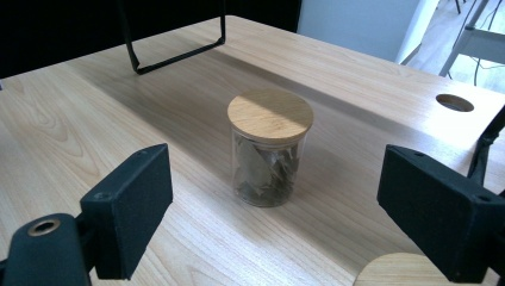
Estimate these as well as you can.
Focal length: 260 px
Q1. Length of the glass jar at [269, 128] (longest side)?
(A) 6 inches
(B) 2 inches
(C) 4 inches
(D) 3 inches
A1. C

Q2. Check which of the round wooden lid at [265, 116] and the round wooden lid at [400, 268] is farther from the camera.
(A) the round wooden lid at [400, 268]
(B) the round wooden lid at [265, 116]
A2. B

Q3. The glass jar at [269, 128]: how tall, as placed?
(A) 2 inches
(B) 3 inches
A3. B

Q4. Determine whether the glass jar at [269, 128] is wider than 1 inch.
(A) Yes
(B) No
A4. A

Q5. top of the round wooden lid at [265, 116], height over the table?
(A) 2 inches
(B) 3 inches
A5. B

